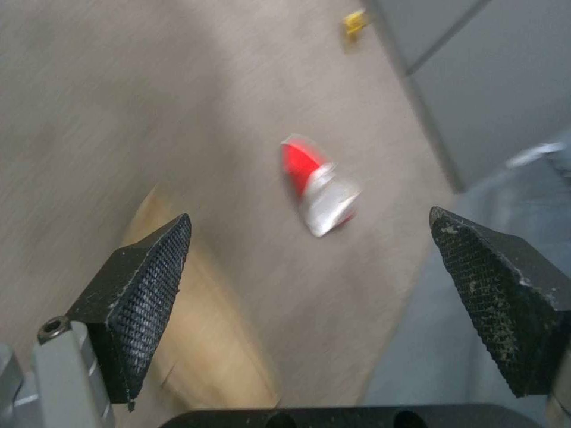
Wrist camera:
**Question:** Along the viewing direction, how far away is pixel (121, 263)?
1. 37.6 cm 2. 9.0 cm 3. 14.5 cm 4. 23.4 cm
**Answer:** 2

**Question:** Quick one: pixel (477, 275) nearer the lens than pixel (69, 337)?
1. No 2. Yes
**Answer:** 1

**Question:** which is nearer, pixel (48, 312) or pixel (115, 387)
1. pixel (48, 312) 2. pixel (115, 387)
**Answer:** 2

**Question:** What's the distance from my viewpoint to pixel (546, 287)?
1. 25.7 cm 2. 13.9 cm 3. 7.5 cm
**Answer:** 3

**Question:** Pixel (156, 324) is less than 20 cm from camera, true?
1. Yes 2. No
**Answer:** 1

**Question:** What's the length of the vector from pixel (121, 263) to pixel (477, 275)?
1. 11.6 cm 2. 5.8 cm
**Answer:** 1

